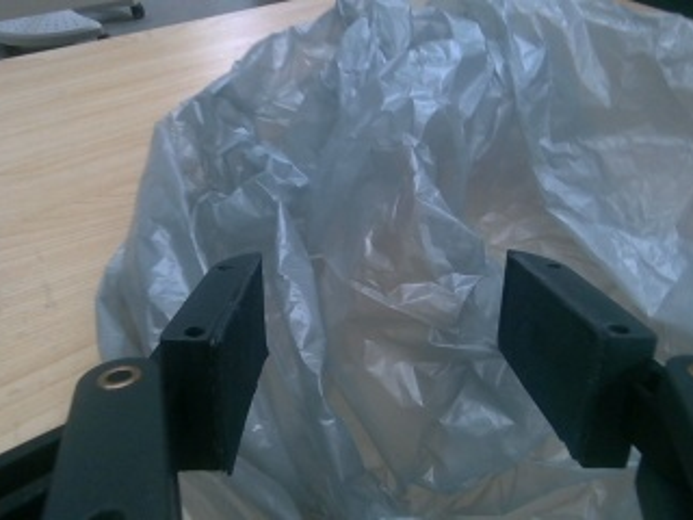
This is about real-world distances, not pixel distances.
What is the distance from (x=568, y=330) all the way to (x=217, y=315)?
0.193 feet

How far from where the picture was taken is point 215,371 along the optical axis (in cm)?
6.9

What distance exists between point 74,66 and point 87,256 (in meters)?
0.240

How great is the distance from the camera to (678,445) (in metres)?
0.057

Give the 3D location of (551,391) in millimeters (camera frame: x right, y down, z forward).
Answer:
(36, 23, 84)

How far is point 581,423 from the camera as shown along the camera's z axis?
7.5 centimetres

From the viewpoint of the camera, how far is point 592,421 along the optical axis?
0.074 m

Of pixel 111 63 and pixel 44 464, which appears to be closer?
pixel 44 464

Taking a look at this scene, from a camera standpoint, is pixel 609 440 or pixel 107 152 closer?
pixel 609 440

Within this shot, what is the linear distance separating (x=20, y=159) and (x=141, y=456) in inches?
12.49

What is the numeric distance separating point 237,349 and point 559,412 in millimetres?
57

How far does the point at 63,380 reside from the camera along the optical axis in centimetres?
18.8

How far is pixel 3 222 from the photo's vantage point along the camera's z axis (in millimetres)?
252

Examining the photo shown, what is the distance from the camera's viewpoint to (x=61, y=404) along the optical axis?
0.594 ft

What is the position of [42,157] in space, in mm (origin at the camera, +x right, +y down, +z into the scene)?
(-196, -66, 296)

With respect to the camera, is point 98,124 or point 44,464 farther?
point 98,124

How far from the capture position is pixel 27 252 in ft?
0.775
